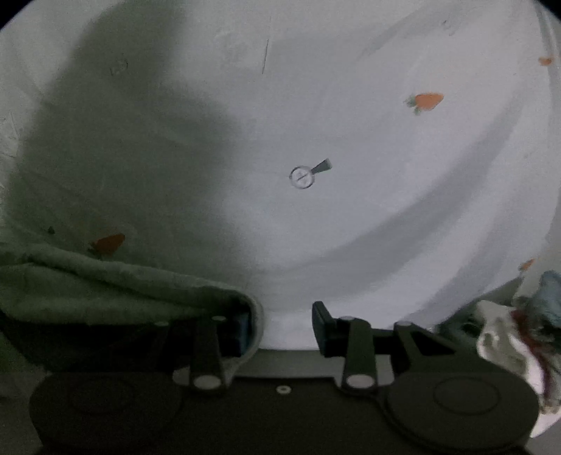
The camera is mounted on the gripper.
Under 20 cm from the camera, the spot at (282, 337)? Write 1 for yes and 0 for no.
0

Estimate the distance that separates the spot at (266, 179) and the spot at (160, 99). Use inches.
Approximately 5 in.

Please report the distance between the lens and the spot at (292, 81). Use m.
About 0.22 m.

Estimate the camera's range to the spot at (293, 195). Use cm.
The spot at (293, 195) sits about 27 cm away.

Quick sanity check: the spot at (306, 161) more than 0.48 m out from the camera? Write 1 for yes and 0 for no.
0

